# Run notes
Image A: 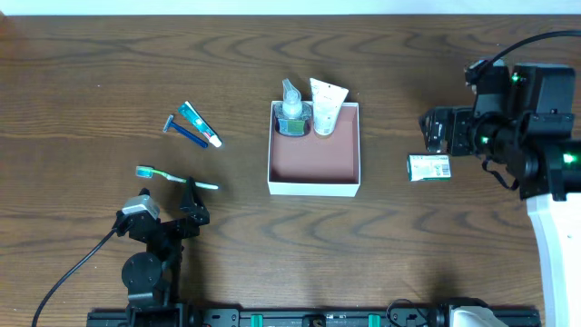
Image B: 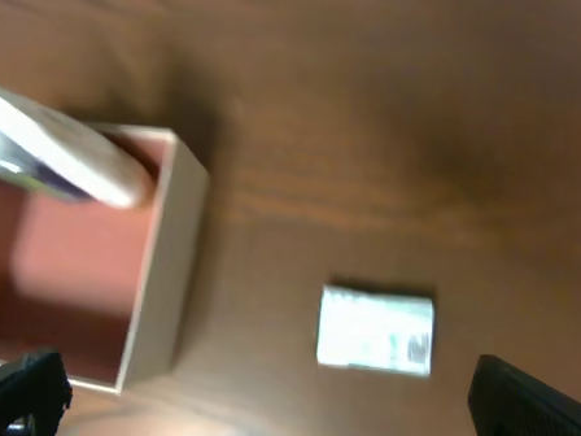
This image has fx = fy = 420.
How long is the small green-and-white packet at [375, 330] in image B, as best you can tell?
close to 8.5 cm
